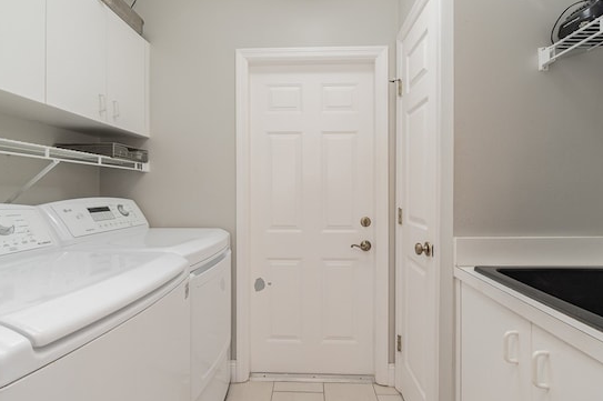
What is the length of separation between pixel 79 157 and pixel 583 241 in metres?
2.13

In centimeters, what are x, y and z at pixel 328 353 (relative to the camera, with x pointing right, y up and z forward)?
(18, -101, 216)

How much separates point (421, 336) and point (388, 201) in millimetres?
791

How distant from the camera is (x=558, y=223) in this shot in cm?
122

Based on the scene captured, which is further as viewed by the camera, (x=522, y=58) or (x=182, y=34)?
(x=182, y=34)

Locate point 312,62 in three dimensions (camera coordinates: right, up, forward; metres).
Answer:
(0.07, 0.91, 2.14)

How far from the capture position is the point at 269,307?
2.18 meters

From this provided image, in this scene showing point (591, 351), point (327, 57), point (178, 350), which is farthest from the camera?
point (327, 57)

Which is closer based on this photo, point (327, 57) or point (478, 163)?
point (478, 163)

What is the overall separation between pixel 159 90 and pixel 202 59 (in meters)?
0.35

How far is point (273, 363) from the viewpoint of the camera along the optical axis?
2172 millimetres

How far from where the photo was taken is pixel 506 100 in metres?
1.22

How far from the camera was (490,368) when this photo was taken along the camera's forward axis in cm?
105

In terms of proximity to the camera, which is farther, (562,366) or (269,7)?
(269,7)

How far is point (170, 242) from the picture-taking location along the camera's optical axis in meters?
1.51

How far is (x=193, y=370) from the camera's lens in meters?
1.34

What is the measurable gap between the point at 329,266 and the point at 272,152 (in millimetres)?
838

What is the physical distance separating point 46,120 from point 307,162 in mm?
1407

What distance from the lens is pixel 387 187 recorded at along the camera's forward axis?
2051 mm

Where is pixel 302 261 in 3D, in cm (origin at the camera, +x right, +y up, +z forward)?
(1, -40, 217)

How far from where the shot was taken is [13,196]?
4.93 ft

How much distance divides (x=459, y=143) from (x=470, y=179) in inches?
5.6

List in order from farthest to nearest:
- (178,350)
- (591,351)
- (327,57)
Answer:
1. (327,57)
2. (178,350)
3. (591,351)
